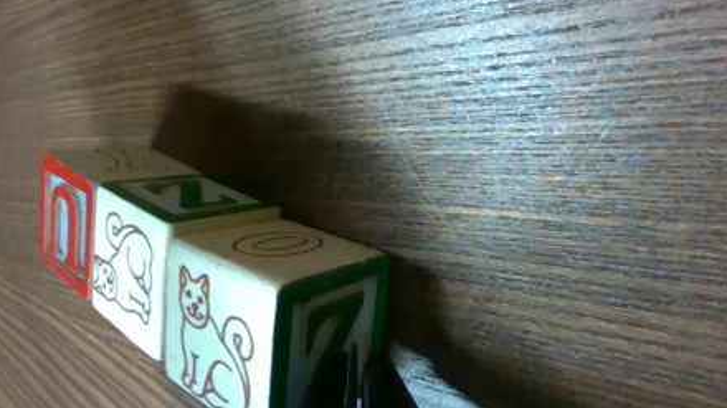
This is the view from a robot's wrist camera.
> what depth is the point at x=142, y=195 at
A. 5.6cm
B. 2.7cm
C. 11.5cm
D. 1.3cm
C
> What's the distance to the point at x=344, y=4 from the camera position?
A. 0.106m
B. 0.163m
A
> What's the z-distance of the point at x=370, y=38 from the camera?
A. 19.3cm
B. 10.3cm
B
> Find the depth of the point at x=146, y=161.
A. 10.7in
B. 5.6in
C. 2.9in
B
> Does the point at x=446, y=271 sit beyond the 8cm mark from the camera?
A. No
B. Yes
B
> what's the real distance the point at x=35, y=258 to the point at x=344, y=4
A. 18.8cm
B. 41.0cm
A
